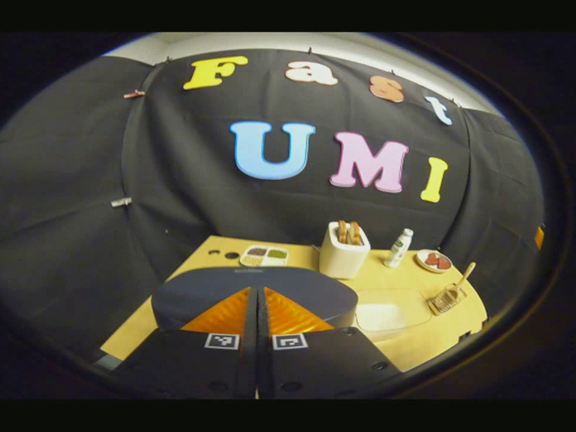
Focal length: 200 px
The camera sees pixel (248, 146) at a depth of 26.8 in.
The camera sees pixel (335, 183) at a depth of 30.3 in.
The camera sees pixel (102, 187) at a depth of 19.7 in.
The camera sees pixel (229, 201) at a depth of 30.2 in.
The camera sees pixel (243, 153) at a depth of 27.2 in.
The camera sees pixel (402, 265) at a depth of 26.5 in.
